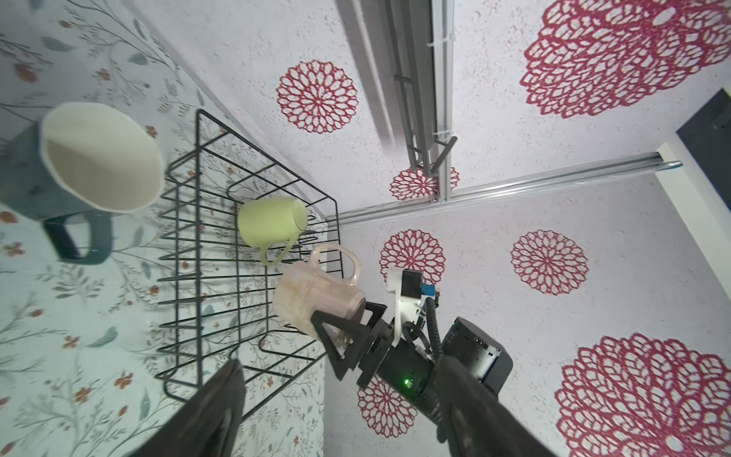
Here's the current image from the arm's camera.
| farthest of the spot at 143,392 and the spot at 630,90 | spot at 630,90 |
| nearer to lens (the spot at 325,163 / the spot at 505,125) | spot at 505,125 |
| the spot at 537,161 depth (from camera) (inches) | 27.5 |
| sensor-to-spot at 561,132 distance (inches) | 23.9 |
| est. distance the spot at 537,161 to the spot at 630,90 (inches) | 8.3 |
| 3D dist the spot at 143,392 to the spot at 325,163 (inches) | 22.6 |
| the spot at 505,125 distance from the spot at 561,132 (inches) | 5.8 |
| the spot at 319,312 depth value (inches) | 13.2 |
